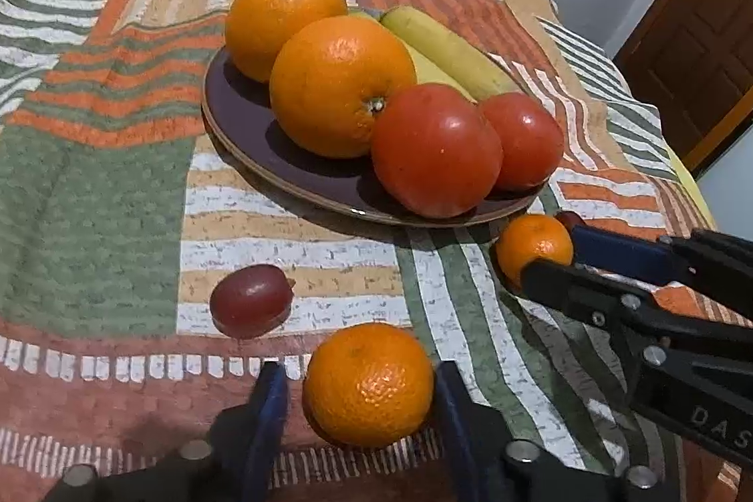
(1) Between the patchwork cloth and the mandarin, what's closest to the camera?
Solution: mandarin
